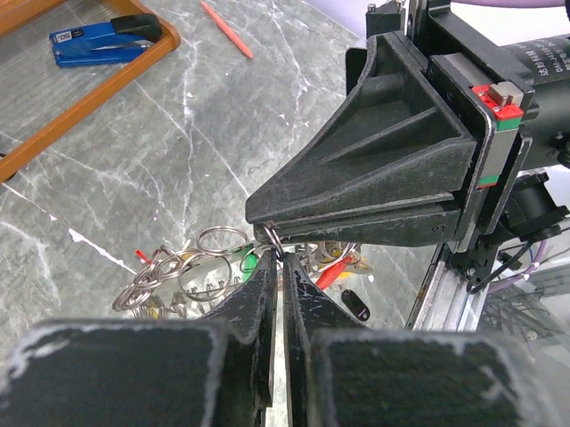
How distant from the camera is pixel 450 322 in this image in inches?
19.65

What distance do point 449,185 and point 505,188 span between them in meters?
0.02

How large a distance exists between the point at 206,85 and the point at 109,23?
15.3cm

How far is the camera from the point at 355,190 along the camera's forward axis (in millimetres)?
119

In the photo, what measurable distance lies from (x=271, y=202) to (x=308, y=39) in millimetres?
613

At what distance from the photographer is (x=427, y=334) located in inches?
1.32

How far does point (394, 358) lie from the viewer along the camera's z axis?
32 mm

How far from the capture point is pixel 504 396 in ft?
0.10

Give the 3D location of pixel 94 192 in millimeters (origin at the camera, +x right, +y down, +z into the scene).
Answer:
(-242, -30, 444)

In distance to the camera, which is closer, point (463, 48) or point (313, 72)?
point (463, 48)

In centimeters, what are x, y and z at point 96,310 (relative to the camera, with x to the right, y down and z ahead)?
(-21.4, 10.8, 39.4)

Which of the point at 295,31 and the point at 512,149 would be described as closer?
the point at 512,149

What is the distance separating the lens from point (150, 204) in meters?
0.46

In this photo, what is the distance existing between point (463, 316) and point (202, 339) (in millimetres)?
562

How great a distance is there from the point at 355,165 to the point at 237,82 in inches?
19.30

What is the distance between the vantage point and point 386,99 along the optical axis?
0.495 feet

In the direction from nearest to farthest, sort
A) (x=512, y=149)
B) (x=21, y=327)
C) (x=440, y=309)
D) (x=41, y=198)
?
(x=512, y=149) < (x=21, y=327) < (x=41, y=198) < (x=440, y=309)

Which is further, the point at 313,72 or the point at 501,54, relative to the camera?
the point at 313,72

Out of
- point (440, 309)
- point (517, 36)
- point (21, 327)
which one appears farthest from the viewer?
point (517, 36)

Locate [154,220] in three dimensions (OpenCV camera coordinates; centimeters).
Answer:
(-16.7, 0.6, 45.0)

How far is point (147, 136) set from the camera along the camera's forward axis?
49.1 centimetres

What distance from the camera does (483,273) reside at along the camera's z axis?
0.53m

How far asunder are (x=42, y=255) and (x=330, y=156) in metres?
0.41
